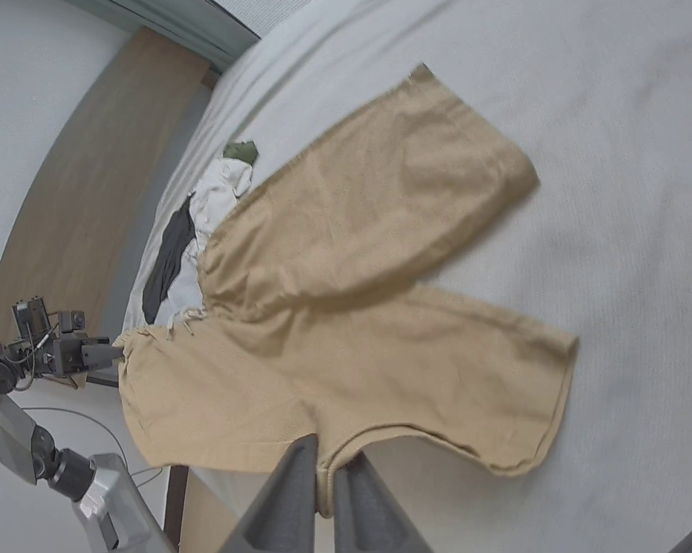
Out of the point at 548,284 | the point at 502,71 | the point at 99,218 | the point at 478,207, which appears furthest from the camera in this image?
the point at 99,218

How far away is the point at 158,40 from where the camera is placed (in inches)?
36.70

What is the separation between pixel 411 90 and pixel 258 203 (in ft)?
0.915

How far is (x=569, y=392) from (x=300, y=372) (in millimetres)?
234

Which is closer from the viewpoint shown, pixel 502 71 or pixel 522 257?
pixel 522 257

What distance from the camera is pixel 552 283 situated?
17.6 cm

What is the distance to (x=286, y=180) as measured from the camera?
42.2 centimetres

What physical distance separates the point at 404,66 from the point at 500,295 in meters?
0.339

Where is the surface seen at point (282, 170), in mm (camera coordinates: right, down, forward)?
(-97, -165, 429)

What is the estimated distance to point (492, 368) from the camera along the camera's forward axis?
7.18 inches

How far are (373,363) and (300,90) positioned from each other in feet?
1.787

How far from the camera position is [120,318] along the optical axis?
2.722 feet

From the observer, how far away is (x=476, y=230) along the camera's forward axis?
0.219 meters

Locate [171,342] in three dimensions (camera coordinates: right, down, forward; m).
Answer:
(-0.215, 0.081, 0.314)

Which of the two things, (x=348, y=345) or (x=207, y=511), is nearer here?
(x=348, y=345)

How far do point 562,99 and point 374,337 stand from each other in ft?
0.905

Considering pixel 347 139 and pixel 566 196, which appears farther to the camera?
pixel 347 139

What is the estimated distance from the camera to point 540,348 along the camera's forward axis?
16.7 cm

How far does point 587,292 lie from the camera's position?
0.523ft

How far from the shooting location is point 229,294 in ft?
1.286

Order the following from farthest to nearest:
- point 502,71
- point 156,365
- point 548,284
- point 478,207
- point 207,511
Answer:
point 207,511
point 156,365
point 502,71
point 478,207
point 548,284

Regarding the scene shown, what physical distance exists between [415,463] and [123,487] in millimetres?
482

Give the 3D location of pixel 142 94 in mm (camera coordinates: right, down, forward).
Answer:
(-819, -762, 904)
